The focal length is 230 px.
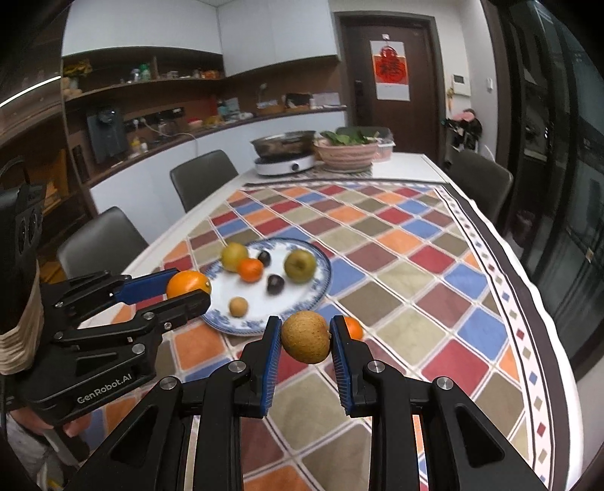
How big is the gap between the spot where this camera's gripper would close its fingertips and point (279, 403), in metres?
0.136

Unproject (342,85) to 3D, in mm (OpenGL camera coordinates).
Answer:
(333, 1572, -1651)

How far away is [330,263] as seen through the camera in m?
0.381

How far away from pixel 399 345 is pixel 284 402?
14.3 centimetres

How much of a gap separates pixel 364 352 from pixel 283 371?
0.174m

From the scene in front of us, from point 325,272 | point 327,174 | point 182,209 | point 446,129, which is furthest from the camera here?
point 446,129

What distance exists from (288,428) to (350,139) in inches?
36.96

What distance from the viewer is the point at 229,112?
1.944m

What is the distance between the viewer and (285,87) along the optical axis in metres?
1.747

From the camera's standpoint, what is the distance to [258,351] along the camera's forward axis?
9.1 centimetres

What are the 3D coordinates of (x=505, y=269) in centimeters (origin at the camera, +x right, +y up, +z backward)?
(35.5, -1.5, -30.1)

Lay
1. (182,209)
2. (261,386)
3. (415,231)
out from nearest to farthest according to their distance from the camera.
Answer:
(261,386) → (415,231) → (182,209)

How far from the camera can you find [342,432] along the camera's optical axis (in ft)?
0.566

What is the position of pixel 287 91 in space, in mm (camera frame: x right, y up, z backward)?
(-167, 1583, -1771)

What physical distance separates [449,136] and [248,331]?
2.338 m

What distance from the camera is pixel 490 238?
37.5 cm

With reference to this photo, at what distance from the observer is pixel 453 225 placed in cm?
43.1

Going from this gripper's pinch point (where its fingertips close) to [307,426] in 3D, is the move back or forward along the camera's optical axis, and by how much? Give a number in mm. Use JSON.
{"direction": "forward", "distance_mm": 53}

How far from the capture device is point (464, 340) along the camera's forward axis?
0.736ft

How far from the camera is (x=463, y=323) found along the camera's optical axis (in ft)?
0.802

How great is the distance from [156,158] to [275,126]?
3.750ft

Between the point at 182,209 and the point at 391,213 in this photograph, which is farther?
the point at 182,209

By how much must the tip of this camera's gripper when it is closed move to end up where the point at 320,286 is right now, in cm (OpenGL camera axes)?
(2.0, 0.0, -19.1)

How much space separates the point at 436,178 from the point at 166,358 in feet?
2.904

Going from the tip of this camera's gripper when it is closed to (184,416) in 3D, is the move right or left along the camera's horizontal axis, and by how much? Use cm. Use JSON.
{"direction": "left", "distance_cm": 4.3}

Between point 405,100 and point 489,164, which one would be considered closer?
point 489,164

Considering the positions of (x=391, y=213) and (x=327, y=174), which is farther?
(x=327, y=174)
